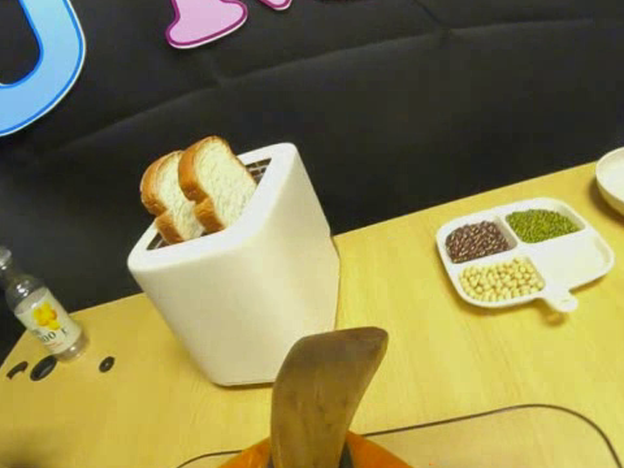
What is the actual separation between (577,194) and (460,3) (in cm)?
35.5

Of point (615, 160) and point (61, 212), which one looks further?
point (61, 212)

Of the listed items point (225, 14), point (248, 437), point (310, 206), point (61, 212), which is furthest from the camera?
point (61, 212)

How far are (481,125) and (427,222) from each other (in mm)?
232

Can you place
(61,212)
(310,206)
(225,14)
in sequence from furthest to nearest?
(61,212) > (225,14) > (310,206)

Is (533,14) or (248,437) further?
(533,14)

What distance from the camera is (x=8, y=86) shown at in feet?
1.479

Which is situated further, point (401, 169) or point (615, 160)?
point (401, 169)

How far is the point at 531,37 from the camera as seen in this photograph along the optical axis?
534 millimetres

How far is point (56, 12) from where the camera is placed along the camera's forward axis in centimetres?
41.8

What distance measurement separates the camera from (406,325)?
36.4 centimetres

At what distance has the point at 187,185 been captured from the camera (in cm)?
28.7

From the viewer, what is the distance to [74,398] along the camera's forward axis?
40.7 centimetres

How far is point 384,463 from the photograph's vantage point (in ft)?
0.346

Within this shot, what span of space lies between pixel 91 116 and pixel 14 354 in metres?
0.465

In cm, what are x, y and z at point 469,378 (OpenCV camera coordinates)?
(12.3, 12.5, 28.7)

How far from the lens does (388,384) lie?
312 mm

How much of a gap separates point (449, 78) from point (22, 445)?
81.3cm

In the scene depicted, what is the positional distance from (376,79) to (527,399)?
48.7 cm

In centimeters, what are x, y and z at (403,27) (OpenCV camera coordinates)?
(12.9, -33.3, 51.3)

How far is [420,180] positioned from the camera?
0.627m

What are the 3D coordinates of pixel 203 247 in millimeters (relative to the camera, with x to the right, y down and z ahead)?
(-74, 10, 279)

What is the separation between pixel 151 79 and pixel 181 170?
0.995 feet
